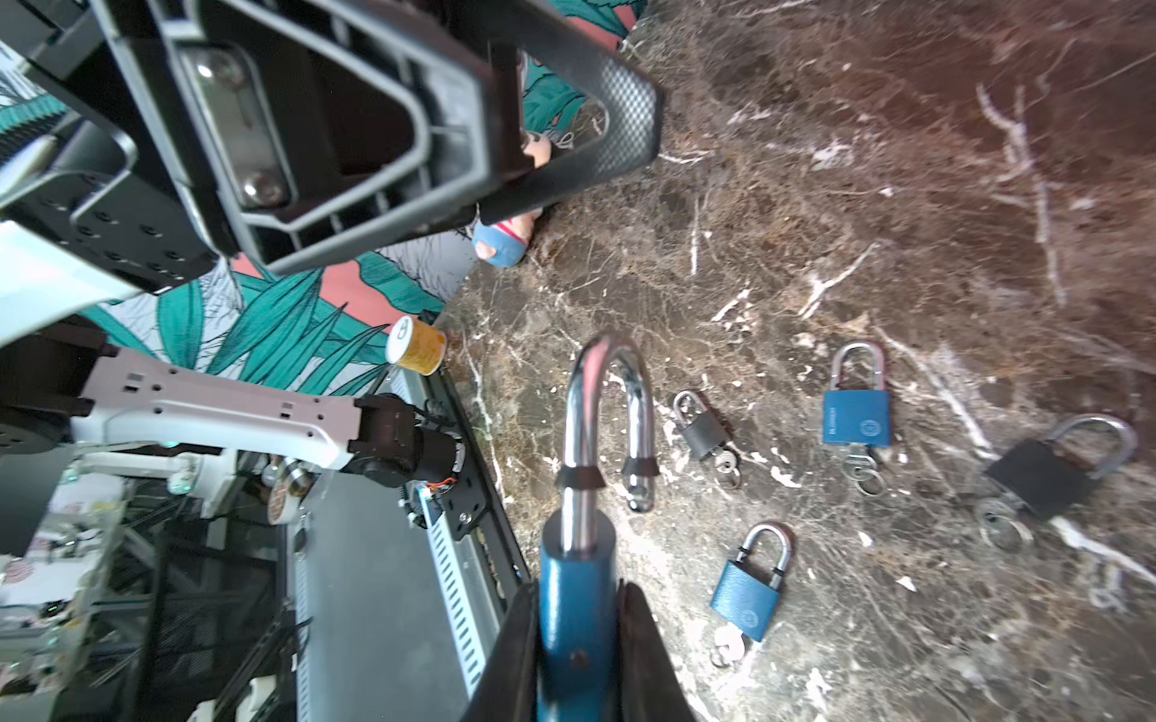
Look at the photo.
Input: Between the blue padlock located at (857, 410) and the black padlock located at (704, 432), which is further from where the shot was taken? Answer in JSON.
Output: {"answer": "black padlock"}
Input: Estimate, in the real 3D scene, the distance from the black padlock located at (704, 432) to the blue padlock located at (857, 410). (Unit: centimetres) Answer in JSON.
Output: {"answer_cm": 10.6}
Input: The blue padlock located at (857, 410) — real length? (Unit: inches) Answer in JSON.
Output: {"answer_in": 2.9}
